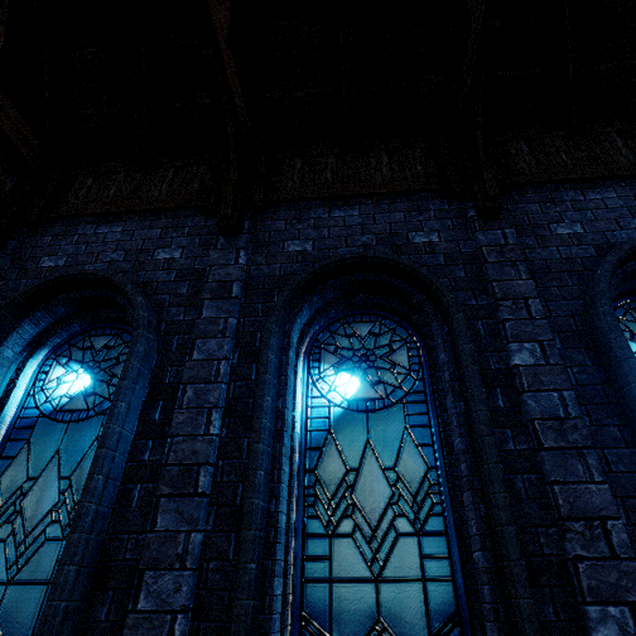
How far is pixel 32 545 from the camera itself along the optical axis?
3.51m

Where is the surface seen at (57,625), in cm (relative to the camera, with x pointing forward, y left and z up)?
(263, 167, -198)

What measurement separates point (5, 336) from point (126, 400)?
185 cm

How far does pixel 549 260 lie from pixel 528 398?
1698mm

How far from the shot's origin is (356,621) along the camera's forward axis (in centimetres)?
293

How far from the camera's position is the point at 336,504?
3.41 metres

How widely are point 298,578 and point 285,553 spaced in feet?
0.70

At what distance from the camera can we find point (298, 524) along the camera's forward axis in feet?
11.0

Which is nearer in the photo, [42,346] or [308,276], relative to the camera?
[308,276]

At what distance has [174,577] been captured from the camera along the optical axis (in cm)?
284

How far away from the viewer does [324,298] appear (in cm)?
428

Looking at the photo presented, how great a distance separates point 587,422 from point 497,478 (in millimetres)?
1050

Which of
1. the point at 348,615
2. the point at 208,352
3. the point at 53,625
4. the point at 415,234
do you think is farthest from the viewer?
the point at 415,234

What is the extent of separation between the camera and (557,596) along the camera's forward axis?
2.56 m

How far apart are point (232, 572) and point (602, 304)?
3717 mm

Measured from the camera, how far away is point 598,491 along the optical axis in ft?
9.25

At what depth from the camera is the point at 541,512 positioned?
2.84m

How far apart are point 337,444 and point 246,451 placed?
84 cm

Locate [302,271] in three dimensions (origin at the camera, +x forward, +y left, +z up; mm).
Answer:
(4463, 167, 506)

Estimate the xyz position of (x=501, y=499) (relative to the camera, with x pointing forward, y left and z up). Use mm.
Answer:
(2678, -1249, -1229)

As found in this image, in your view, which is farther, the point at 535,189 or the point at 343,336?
the point at 535,189

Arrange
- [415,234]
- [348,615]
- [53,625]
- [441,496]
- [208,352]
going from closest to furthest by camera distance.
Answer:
1. [53,625]
2. [348,615]
3. [441,496]
4. [208,352]
5. [415,234]

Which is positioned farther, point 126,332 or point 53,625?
point 126,332
